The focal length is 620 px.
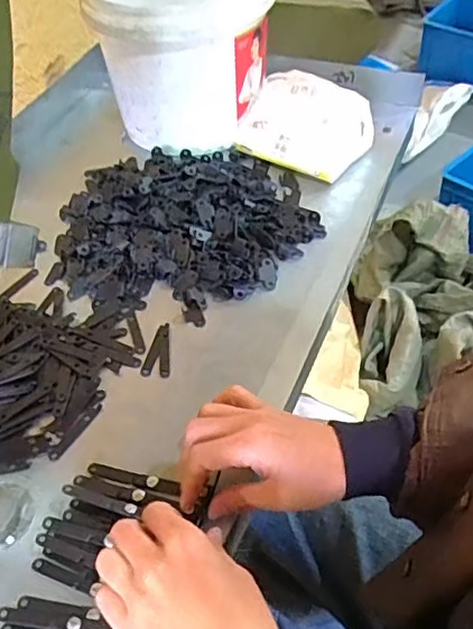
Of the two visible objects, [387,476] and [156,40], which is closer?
[387,476]

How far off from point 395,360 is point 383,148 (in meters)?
0.709

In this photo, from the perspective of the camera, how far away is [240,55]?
63.8 centimetres

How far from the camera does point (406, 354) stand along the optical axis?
1329mm

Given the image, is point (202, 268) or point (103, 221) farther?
point (103, 221)

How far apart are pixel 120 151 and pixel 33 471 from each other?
0.412 m

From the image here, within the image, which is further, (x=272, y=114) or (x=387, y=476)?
(x=272, y=114)

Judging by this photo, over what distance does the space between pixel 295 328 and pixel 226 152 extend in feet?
0.860

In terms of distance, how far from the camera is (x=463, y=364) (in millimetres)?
413

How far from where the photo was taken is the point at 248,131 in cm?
67.4

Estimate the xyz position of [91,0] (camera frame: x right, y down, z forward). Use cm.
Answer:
(-13.7, -29.7, 61.7)

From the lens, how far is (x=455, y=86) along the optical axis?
211.9cm

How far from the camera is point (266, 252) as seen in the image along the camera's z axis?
56.4cm

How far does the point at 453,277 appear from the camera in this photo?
150.9 centimetres

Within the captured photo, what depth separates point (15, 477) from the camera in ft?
1.415

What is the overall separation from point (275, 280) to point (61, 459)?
0.234 meters

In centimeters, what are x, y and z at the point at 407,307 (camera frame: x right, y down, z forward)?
(37.6, -1.5, 137.8)

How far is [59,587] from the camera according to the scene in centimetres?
37.6

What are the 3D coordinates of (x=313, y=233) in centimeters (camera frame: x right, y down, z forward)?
(7.2, -7.5, 59.2)

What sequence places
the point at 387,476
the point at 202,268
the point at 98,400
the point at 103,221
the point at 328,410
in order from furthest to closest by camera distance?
the point at 328,410
the point at 103,221
the point at 202,268
the point at 98,400
the point at 387,476

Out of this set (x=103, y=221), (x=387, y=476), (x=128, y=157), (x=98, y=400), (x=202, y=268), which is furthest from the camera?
(x=128, y=157)

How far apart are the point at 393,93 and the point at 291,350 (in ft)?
1.298

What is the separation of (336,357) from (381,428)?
3.234 ft
